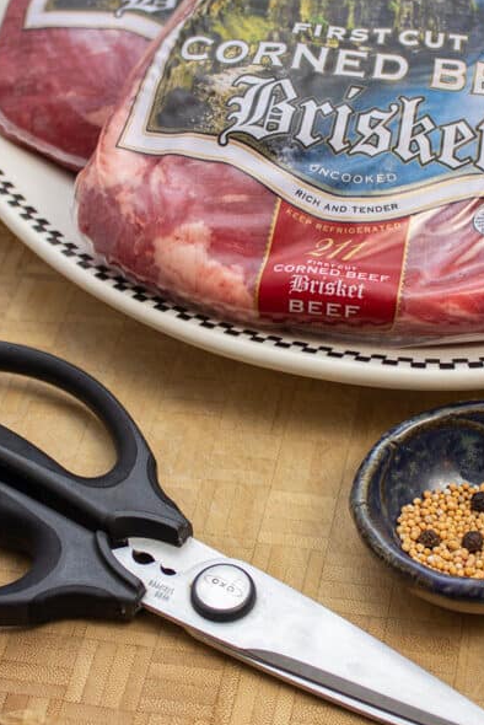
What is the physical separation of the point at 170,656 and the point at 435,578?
4.7 inches

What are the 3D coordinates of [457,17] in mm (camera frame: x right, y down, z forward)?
(120, -192, 787)

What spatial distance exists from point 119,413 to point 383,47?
0.85 feet

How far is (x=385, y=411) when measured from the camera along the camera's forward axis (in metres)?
0.72

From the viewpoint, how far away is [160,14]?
0.87 meters

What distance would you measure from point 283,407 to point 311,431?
23 mm

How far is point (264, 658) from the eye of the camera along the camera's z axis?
586 millimetres

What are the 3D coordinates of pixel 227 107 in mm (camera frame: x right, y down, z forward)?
(-8, -136, 754)

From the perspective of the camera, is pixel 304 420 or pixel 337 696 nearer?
pixel 337 696

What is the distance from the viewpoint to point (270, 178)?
727 millimetres

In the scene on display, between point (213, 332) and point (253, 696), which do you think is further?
point (213, 332)

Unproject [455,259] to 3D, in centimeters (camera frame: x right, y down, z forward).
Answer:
(11, -5, 70)

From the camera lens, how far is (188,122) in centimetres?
75

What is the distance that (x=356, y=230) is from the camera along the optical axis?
710 mm

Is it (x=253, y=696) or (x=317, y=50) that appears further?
(x=317, y=50)

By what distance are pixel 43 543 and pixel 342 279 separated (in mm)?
195

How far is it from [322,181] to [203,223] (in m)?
0.07

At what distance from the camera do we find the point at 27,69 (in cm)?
84

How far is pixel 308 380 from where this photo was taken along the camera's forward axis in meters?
0.74

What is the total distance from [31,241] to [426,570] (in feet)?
1.00

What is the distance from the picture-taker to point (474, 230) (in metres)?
0.71
